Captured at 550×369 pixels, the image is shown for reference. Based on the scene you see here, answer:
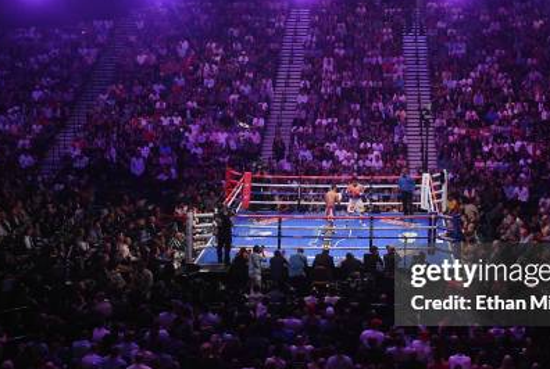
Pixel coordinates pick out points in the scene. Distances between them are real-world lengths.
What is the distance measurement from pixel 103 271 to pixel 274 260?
2.86 metres

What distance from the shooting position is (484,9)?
3432cm

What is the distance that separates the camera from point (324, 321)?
13181mm

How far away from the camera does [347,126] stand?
1162 inches

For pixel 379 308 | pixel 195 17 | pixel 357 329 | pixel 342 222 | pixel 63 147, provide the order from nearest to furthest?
pixel 357 329
pixel 379 308
pixel 342 222
pixel 63 147
pixel 195 17

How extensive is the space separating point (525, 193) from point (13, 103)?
15.4 meters

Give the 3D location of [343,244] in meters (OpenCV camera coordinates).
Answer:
(1.35, 1.19, 20.08)

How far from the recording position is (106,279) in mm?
15718

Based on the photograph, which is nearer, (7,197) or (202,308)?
(202,308)

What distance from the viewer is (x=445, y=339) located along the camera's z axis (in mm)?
12129

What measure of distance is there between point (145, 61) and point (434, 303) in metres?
19.9

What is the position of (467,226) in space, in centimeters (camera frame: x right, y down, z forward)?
(395, 87, 2090)

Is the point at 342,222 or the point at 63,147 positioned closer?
the point at 342,222

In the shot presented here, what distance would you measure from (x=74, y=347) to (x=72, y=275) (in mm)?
4526

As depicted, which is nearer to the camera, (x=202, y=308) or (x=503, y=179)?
(x=202, y=308)

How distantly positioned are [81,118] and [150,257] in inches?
580

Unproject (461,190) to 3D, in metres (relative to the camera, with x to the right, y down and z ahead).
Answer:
(4.55, 0.15, 24.78)

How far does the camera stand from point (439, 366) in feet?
37.3

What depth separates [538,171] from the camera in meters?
26.0

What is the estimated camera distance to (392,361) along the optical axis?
35.5ft

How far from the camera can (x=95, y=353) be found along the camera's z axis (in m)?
11.5

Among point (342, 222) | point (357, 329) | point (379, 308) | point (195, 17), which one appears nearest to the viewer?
point (357, 329)

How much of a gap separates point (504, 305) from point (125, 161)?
1497cm
